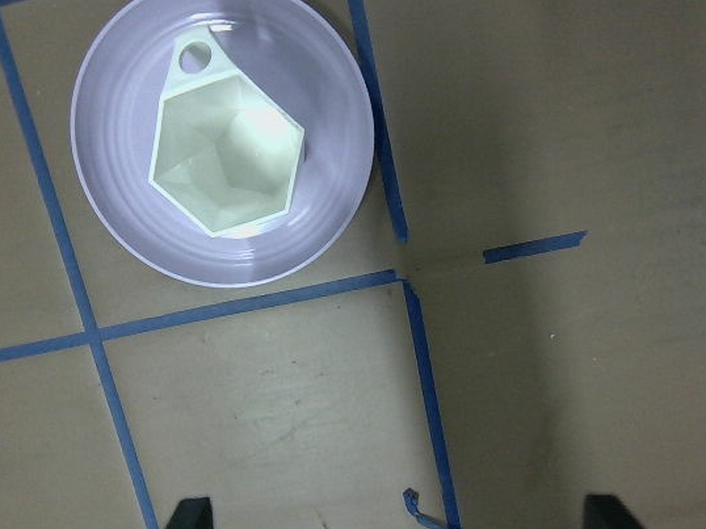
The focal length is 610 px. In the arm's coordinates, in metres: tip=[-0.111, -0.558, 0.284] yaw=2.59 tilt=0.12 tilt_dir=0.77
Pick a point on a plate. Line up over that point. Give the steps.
Plate: pixel (269, 33)
Going straight down, the gripper lands at: (382, 277)
Error right in the picture ≈ -0.074 m
Error up in the picture ≈ 0.167 m
Picture right, in the arm's axes = (cos(yaw), sin(yaw)) = (cos(2.59), sin(2.59)) = (-0.852, 0.524)
Picture up, in the arm's axes = (-sin(yaw), cos(yaw)) = (-0.524, -0.852)
Move = error right · picture right + error up · picture up = -0.074 · (-0.852, 0.524) + 0.167 · (-0.524, -0.852) = (-0.024, -0.181) m
Target = tip + move = (-0.111, -0.558) + (-0.024, -0.181) = (-0.135, -0.739) m
Distance to move = √((-0.024)² + (-0.181)²) = 0.183 m
Already lined up (within 0.02 m)? 0.183 ≥ 0.02, so no
